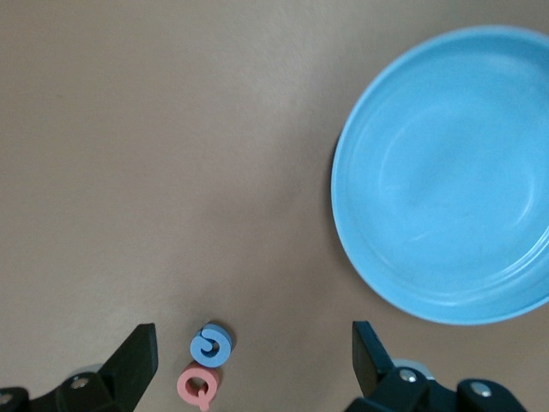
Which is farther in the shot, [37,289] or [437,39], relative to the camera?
[37,289]

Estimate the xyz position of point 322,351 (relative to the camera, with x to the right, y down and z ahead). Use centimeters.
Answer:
(3.8, 11.7, 26.8)

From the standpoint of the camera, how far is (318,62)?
9.36 inches

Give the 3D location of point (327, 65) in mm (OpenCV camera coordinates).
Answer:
(37, -102, 238)

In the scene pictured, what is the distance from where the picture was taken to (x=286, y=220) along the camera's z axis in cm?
25.3

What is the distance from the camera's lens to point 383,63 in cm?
23.7

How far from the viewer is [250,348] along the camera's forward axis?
0.268 metres

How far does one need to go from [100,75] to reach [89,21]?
37mm

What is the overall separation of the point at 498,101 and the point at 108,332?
34.6cm

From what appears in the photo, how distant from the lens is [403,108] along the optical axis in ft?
0.772

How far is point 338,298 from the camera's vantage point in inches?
10.27

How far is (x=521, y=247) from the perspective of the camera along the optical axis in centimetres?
24.9

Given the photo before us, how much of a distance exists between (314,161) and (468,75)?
0.123 meters

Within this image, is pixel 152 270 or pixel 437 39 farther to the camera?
pixel 152 270

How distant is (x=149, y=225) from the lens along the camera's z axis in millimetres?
256

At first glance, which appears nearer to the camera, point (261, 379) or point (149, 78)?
point (149, 78)

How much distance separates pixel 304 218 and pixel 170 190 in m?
0.104

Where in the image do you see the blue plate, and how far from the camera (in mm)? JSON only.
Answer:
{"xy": [455, 180], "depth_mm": 244}
